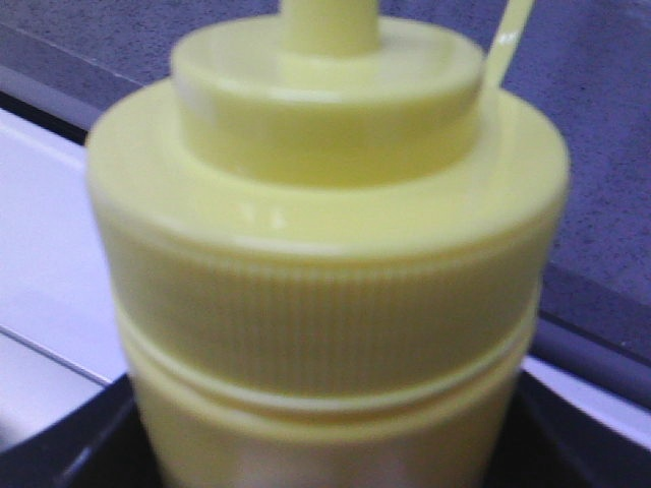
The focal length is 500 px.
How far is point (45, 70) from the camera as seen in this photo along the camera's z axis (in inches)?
14.33

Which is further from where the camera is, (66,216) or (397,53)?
(66,216)

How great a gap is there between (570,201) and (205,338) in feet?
1.05

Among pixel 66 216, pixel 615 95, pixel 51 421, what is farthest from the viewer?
pixel 615 95

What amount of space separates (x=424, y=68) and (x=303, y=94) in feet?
0.05

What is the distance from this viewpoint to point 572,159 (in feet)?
1.17

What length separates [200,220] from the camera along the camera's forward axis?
5.2cm

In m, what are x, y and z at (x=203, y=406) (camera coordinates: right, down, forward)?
(-0.014, 0.021, 0.061)

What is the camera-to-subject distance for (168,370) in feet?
0.20

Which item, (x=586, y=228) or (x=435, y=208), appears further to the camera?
(x=586, y=228)

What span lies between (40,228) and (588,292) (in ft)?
1.19

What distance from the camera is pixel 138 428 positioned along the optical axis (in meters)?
0.07

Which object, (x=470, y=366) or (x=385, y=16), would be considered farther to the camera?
(x=385, y=16)

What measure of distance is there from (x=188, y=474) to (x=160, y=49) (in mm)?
348

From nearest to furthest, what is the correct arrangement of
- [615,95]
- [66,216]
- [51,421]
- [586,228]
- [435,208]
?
[435,208]
[51,421]
[586,228]
[66,216]
[615,95]

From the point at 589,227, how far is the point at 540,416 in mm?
276

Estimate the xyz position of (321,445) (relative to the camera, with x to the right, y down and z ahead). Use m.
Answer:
(0.000, 0.026, 0.061)

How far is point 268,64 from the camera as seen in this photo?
0.06 meters

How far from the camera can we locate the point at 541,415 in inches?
2.86

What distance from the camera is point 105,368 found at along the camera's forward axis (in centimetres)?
29.9

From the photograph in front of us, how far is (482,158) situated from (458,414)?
0.112ft

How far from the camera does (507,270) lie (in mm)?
69

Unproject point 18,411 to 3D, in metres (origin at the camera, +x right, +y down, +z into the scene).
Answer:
(-0.146, 0.086, 0.243)
